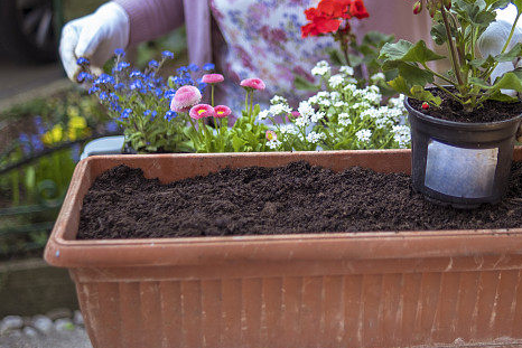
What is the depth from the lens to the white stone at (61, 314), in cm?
279.9
